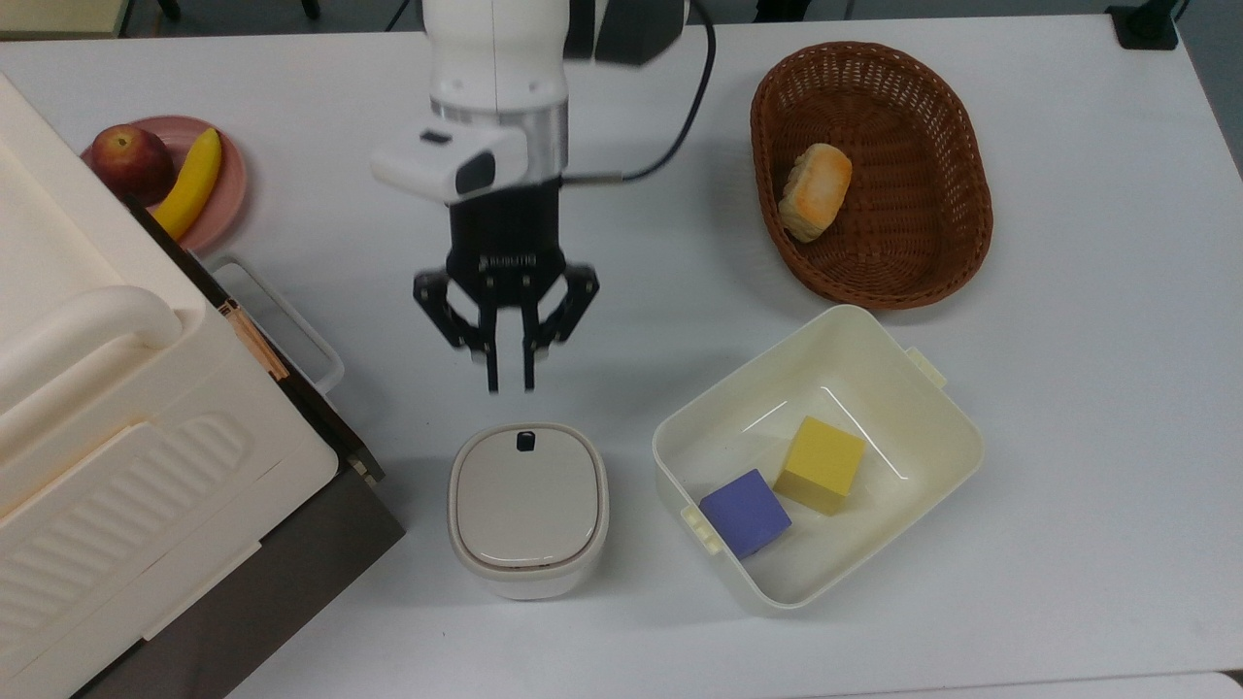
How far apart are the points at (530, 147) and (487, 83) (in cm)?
4.6
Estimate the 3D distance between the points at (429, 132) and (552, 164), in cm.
7.9
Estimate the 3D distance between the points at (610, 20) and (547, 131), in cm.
10.1
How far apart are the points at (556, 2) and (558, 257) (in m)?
0.175
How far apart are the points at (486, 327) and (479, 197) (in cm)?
10.7
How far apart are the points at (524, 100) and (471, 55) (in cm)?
4.0
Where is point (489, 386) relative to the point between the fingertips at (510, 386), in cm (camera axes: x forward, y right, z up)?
-1.6, -1.3, 0.1
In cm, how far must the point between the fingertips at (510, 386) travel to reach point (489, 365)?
3.4
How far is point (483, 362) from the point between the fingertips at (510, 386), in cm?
3.5
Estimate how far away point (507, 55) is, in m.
0.507
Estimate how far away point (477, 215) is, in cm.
56.3
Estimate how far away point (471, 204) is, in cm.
56.2
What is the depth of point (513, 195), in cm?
55.6
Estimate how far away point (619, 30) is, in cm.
58.5
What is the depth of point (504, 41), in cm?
50.1
